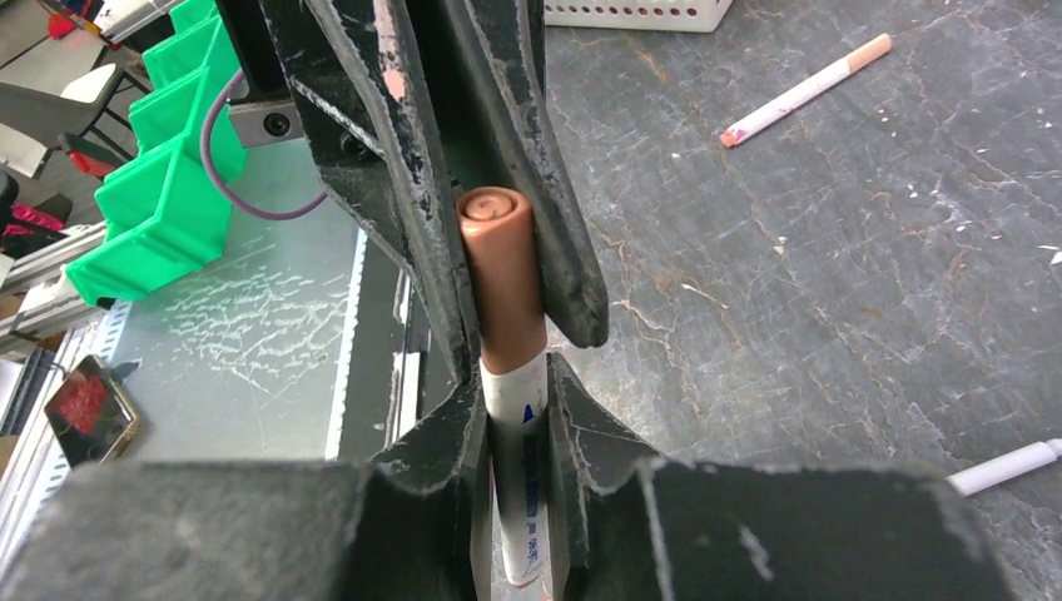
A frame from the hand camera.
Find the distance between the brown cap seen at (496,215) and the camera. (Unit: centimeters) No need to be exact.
Maybe 8 cm.

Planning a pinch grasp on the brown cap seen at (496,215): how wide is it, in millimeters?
Around 10 mm across.

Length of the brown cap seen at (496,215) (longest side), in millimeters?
Approximately 31 mm.

